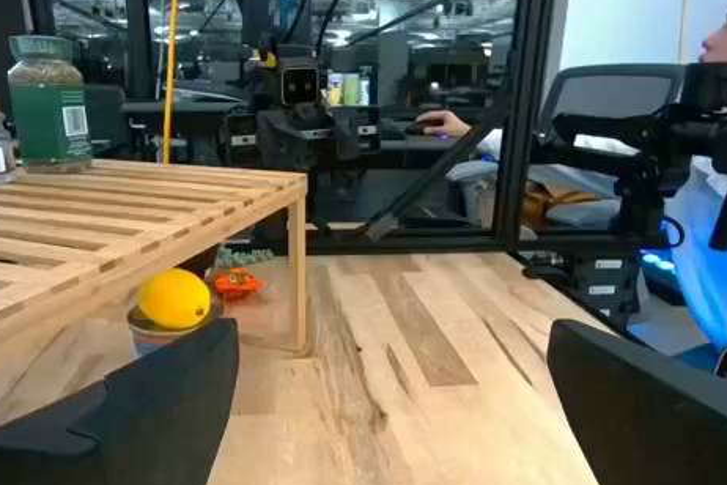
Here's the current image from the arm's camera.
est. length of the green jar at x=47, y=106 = 4.4 in.
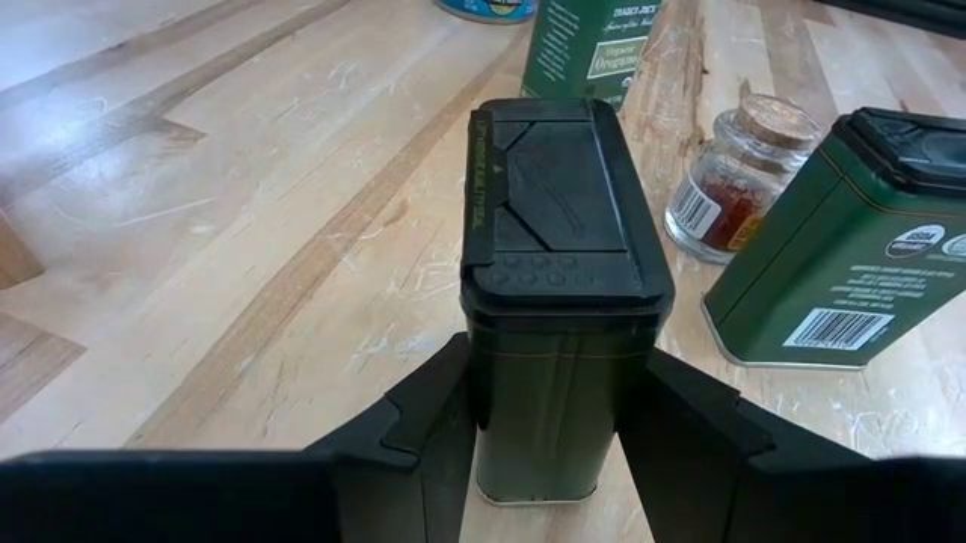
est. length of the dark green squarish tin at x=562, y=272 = 3.6 in.
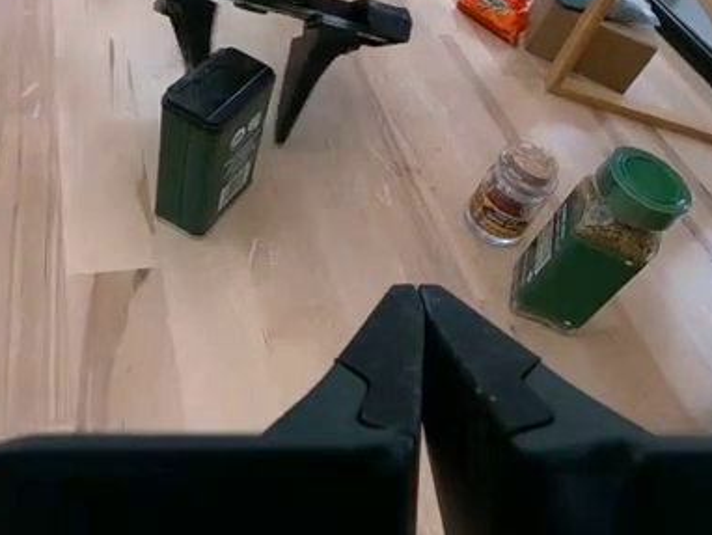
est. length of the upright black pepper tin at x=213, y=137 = 3.8 in.
